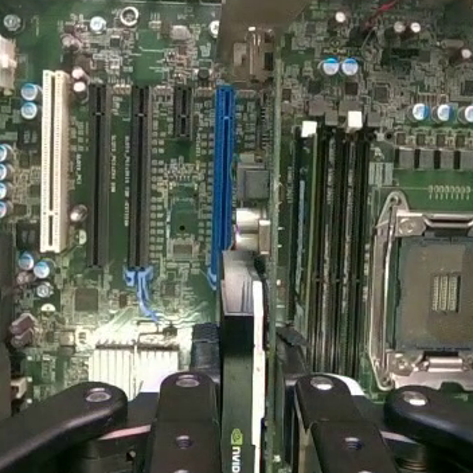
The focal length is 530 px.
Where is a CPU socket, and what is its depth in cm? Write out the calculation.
Location: (446, 321)
Endpoints: (446, 382), (450, 213)
Span in the image = √((450 - 446)² + (382 - 213)²) = 169 px
Actual span ≈ 8.5 cm
Depth = focal length · actual span / span in the image = 530 · 8.5 / 169 = 26.7 cm
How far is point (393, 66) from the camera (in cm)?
26.4
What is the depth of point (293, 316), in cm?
26.8
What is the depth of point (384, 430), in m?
0.10
